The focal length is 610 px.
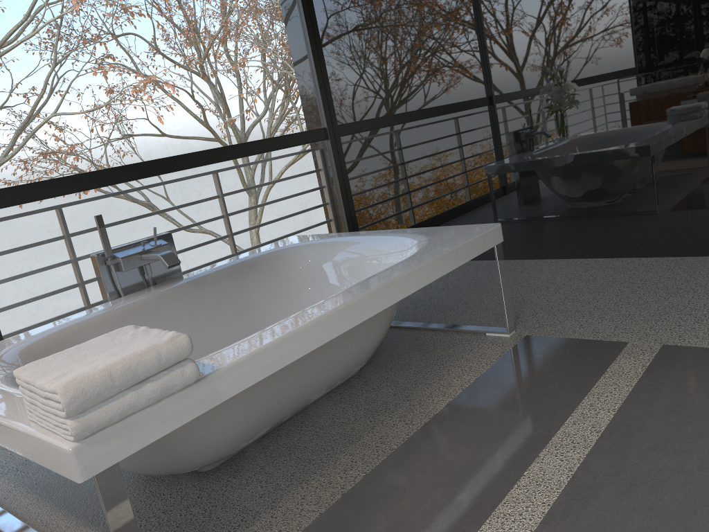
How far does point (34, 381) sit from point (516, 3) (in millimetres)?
3234

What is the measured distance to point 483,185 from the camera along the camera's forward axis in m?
3.99

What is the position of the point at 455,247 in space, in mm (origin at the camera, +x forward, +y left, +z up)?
(2394, -393, 48)

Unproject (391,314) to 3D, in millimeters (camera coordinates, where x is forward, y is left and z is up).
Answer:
(2520, -152, -226)

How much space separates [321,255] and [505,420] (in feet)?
4.58

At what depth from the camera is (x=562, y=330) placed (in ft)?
8.80

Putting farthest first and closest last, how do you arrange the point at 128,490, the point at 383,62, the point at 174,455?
the point at 383,62 > the point at 128,490 > the point at 174,455

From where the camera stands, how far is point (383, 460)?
1935 millimetres

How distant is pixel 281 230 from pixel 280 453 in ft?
13.4

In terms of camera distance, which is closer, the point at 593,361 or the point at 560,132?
the point at 593,361

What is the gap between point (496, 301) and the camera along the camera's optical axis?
3245 mm

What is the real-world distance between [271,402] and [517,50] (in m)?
2.61

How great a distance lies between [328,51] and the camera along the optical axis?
4484 mm

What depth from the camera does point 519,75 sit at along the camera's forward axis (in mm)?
3637

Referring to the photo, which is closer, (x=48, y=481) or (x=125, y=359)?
(x=125, y=359)

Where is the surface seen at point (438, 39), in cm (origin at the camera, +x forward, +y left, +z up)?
(390, -53, 140)

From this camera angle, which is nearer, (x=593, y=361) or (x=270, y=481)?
(x=270, y=481)

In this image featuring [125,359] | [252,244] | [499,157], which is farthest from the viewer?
[252,244]

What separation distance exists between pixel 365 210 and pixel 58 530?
3194 millimetres

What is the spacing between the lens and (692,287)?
9.44 feet

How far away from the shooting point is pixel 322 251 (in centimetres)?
313

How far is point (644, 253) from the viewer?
11.4ft

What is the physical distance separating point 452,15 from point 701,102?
5.00 feet
